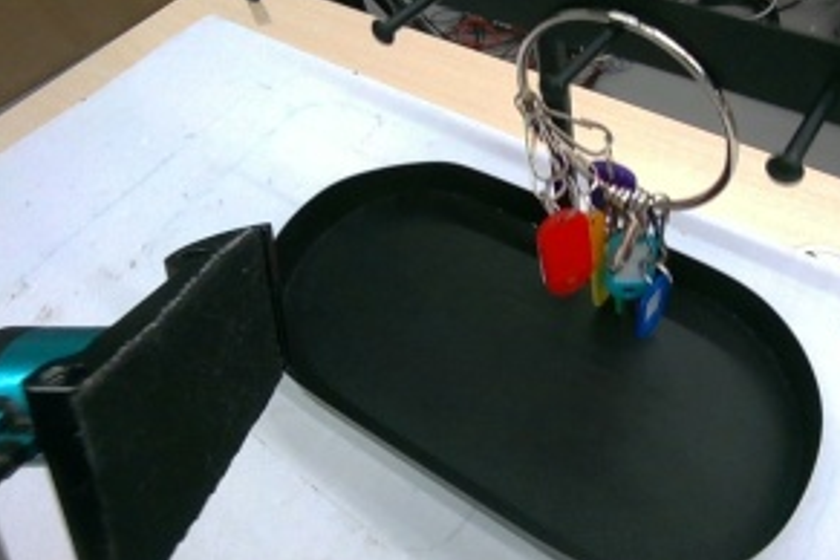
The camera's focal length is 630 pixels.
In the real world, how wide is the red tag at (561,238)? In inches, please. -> 0.9 in
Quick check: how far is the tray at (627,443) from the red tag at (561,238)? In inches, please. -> 4.5 in
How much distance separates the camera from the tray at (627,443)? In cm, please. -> 29.7 cm
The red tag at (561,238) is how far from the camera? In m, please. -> 0.249 m
